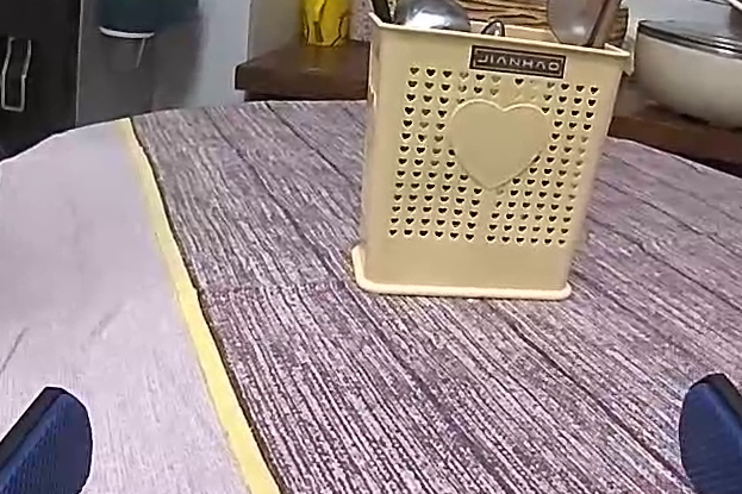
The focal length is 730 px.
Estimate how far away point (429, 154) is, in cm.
39.8
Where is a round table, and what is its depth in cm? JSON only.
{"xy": [621, 451], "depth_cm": 29.6}
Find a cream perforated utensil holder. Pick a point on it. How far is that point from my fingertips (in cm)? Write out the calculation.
Where the fingertips would meet: at (382, 368), depth ≈ 13.1 cm
Cream perforated utensil holder: at (484, 170), depth ≈ 40.4 cm
Forward = object depth - fingertip depth = 40.4 - 13.1 = 27.3 cm
Right of the fingertips ≈ 5.6 cm
Down from the fingertips ≈ -3.9 cm
Straight-line distance = √(forward² + right² + down²) = √(27.3² + 5.6² + (-3.9)²) = 28.1 cm
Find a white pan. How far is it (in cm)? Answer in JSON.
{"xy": [728, 75], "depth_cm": 94.9}
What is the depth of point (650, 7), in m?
1.384
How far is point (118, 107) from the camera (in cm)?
106.5
